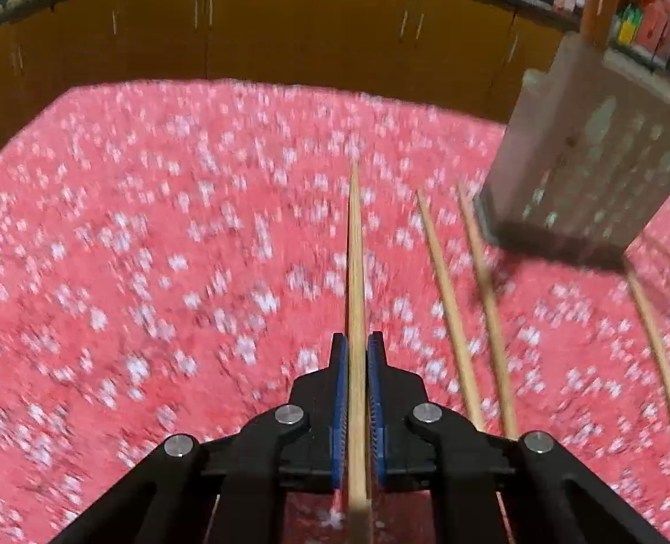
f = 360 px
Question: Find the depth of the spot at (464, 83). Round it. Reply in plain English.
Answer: Estimated at 120 centimeters.

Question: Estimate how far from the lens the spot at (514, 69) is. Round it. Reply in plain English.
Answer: It's 112 centimeters away.

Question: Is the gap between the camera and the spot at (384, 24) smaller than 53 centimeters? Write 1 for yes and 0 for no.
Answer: 0

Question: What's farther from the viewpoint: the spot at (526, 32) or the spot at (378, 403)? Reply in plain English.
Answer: Looks like the spot at (526, 32).

